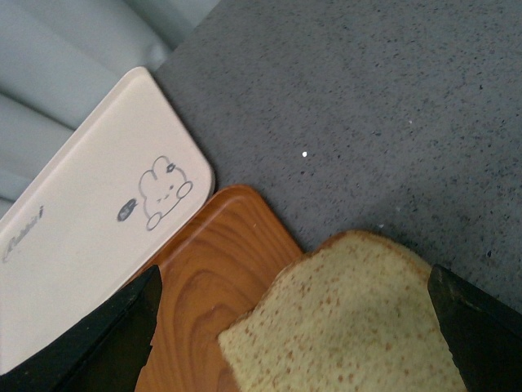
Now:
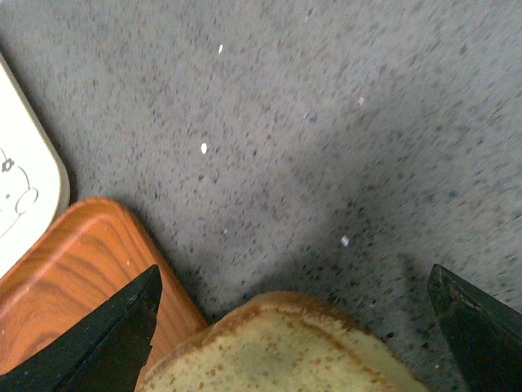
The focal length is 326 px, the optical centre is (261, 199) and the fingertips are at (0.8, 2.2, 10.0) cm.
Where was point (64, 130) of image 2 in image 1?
[208, 144]
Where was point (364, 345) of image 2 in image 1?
[402, 248]
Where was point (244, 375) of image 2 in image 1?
[336, 268]
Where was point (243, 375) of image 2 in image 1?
[335, 268]
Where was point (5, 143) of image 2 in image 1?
[168, 154]
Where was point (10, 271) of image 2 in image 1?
[178, 231]
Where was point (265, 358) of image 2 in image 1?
[348, 258]
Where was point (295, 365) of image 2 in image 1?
[365, 259]
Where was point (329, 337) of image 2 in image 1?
[384, 243]
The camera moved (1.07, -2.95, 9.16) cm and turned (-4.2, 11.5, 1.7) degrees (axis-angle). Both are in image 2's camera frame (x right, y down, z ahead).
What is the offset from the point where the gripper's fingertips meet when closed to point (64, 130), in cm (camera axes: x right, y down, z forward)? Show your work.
Match in image 1: (208, 144)
Lens distortion: small
Corrected for the turn = (208, 144) rotated by (4.2, -11.5, -1.7) degrees = (134, 118)
Parallax in x = 134 - 64 = 70 px
Pixels from centre = 134 - 261 = -127 px
Depth = (focal length * move right - pixels from centre * move ahead) / parallax = (326 * 1.07 - (-127) * 9.16) / 70 = (348.82 - (-1163.32)) / 70 = 1512.14 / 70 = 21.6 cm
Right of the camera ≈ -13.2 cm
Down from the camera ≈ -4.7 cm
Offset = (right, down, depth) - fingertips = (-13.2, -4.7, 21.6) - (0.8, 2.2, 10.0) = (-14.0, -6.9, 11.6) cm
Between the fingers? no
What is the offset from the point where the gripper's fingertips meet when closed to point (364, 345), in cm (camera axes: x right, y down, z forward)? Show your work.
Match in image 1: (402, 248)
Lens distortion: small
Corrected for the turn = (402, 248) rotated by (4.2, -11.5, -1.7) degrees = (330, 218)
Parallax in y = 218 - 345 = -127 px
Pixels from centre = 218 - 199 = 19 px
Depth = (focal length * move down - pixels from centre * move ahead) / parallax = (326 * (-2.95) - 19 * 9.16) / (-127) = (-961.7 - 174.04) / (-127) = -1135.74 / (-127) = 8.9 cm
Right of the camera = (x - centre x) * depth / focal length = (364 - 261) * 8.9 / 326 = 2.8 cm
Down from the camera = (y - centre y) * depth / focal length = (345 - 199) * 8.9 / 326 = 4.0 cm
Offset = (right, down, depth) - fingertips = (2.8, 4.0, 8.9) - (0.8, 2.2, 10.0) = (2.0, 1.8, -1.1) cm
Between the fingers? maybe
